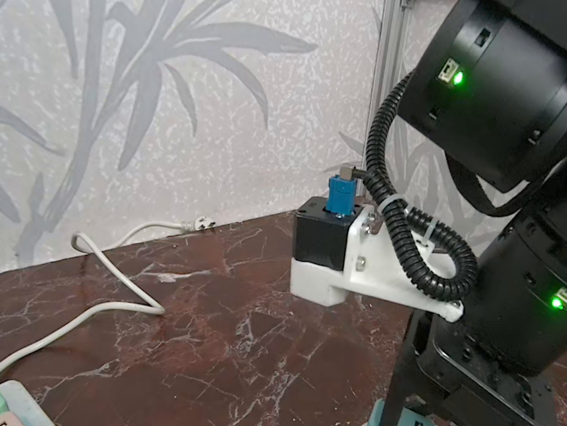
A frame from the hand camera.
The distance between the lens and the spot at pixel x=276, y=40 is 70.6 cm.
Of the pair the spot at pixel x=562, y=83 and the spot at pixel x=392, y=238, the one farther out is the spot at pixel x=392, y=238.
The spot at pixel x=38, y=110 lies at roughly 55.9 cm from the camera.
Comparing the spot at pixel x=532, y=84 and the spot at pixel x=306, y=408, the more distant object is the spot at pixel x=306, y=408.
The spot at pixel x=228, y=49 lies at roughly 66.9 cm from the camera.
Measured in 3D, the distance from the spot at pixel x=276, y=40 to the spot at pixel x=532, y=84 is 59.6 cm.
